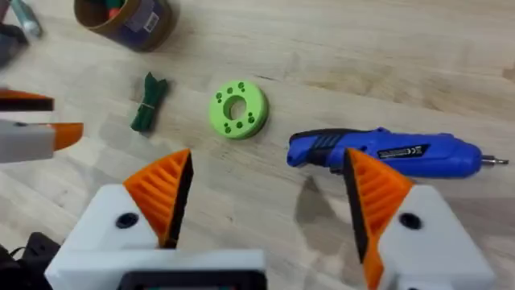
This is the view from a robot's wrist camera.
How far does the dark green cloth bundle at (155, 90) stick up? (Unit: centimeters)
2.8 centimetres
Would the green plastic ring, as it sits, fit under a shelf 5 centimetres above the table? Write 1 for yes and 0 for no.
1
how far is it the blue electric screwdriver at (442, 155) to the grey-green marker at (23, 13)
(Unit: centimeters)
90.6 centimetres
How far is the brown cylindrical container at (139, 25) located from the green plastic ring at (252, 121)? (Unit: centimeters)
25.7 centimetres
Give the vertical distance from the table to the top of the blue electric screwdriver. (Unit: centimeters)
4.4 centimetres
